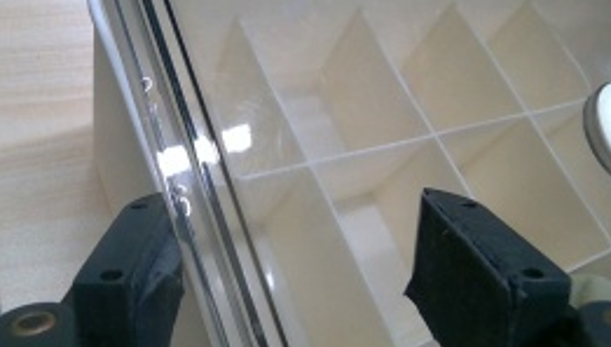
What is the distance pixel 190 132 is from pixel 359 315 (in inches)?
3.33

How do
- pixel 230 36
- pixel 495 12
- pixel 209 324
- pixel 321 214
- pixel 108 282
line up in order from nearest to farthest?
pixel 108 282
pixel 209 324
pixel 321 214
pixel 230 36
pixel 495 12

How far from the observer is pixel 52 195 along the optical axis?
0.572ft

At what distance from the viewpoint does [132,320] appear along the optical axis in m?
0.067

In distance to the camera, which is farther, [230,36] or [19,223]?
[230,36]

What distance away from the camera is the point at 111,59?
0.412 ft

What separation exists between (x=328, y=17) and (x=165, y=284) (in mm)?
158

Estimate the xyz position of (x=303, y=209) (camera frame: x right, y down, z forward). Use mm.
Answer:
(-1, 12, 174)

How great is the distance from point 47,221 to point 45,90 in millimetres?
56

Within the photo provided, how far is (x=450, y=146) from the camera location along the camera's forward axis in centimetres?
21.9

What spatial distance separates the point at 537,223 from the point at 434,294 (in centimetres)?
15.9

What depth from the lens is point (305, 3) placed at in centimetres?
19.7

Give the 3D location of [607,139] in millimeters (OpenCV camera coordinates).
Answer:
(91, -10, 165)

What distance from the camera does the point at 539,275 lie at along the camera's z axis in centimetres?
7.6

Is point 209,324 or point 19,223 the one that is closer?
point 209,324

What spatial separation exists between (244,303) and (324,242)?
0.070 metres

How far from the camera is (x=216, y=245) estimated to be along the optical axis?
0.285ft

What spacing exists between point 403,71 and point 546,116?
2.87 inches

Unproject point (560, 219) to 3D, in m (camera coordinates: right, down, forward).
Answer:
(0.106, 0.020, 0.224)

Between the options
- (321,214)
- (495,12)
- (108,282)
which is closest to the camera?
(108,282)

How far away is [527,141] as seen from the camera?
23.0cm

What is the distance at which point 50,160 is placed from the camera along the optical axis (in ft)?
0.591

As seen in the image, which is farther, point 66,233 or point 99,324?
point 66,233
